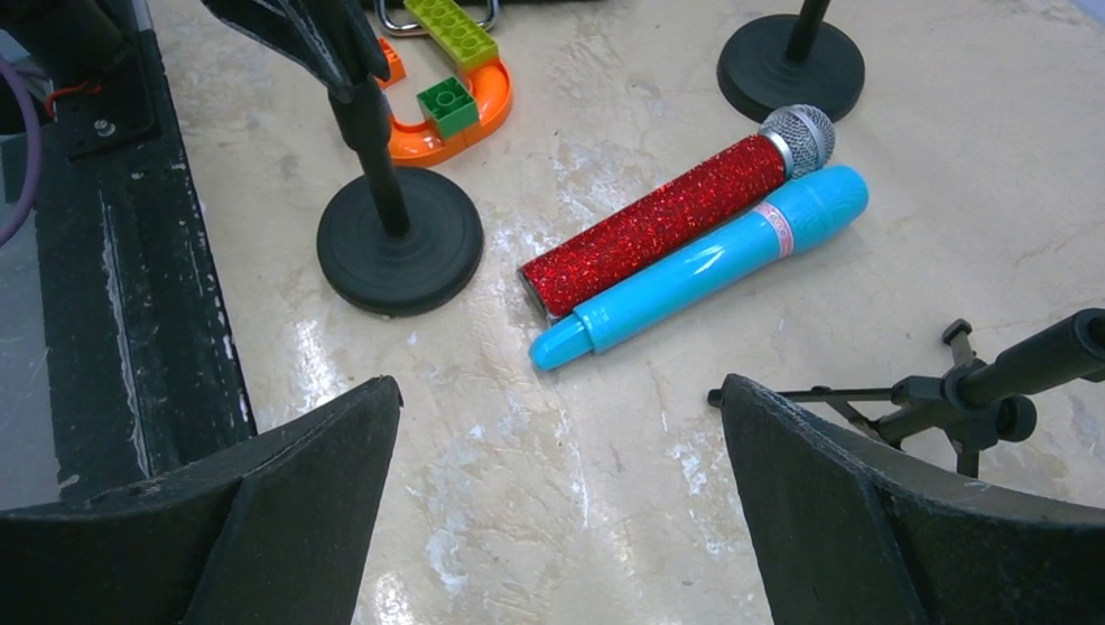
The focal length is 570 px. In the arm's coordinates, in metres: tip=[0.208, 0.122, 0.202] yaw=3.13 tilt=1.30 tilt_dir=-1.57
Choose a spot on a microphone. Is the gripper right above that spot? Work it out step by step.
Microphone: at (818, 202)
Going straight down, the gripper lands at: (576, 527)
Gap right in the image ≈ 0.153 m
Gap up in the image ≈ 0.182 m
Image right, in the arm's axes = (cos(yaw), sin(yaw)) = (cos(3.13), sin(3.13)) = (-1.000, 0.012)
Image up, in the arm's axes = (-sin(yaw), cos(yaw)) = (-0.012, -1.000)
Move = gap right * image right + gap up * image up = 0.153 * (-1.000, 0.012) + 0.182 * (-0.012, -1.000) = (-0.155, -0.180) m
New position = tip + move = (0.208, 0.122) + (-0.155, -0.180) = (0.053, -0.058) m
Length of the move = sqrt((-0.155)^2 + (-0.180)^2) = 0.238 m
Lined up (within 0.02 m)? 0.238 >= 0.02, so no
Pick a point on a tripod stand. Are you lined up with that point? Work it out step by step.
Tripod stand: at (972, 402)
Going straight down, the gripper lands at: (576, 527)
Gap right in the image ≈ 0.170 m
Gap up in the image ≈ 0.033 m
Image right, in the arm's axes = (cos(yaw), sin(yaw)) = (cos(3.13), sin(3.13)) = (-1.000, 0.012)
Image up, in the arm's axes = (-sin(yaw), cos(yaw)) = (-0.012, -1.000)
Move = gap right * image right + gap up * image up = 0.170 * (-1.000, 0.012) + 0.033 * (-0.012, -1.000) = (-0.170, -0.031) m
New position = tip + move = (0.208, 0.122) + (-0.170, -0.031) = (0.038, 0.091) m
Length of the move = sqrt((-0.170)^2 + (-0.031)^2) = 0.173 m
Lined up (within 0.02 m)? 0.173 >= 0.02, so no
